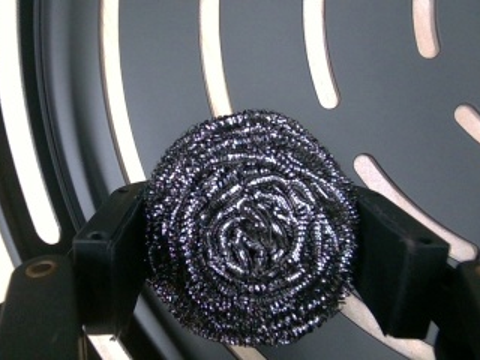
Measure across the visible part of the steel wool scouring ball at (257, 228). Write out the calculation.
Real size ≈ 4.6 cm
Endpoints: (147, 228), (354, 228)
Size in pixels = 354 − 147 = 207 px
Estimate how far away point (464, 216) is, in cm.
12.2
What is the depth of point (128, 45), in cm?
13.1
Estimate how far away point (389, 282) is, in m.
0.07
